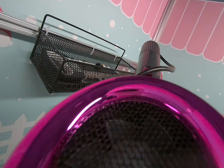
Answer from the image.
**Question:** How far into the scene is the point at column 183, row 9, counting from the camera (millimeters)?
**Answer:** Somewhere near 717 millimeters.

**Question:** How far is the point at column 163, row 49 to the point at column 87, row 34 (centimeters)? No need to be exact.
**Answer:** Around 55 centimeters.

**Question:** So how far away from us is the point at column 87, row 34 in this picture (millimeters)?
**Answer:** Estimated at 492 millimeters.

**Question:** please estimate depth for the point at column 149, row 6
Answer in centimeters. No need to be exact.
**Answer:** 67 centimeters.

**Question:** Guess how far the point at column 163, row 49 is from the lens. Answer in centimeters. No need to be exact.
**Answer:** Its depth is about 80 centimeters.

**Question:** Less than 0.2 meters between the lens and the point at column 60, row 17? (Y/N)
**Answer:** N

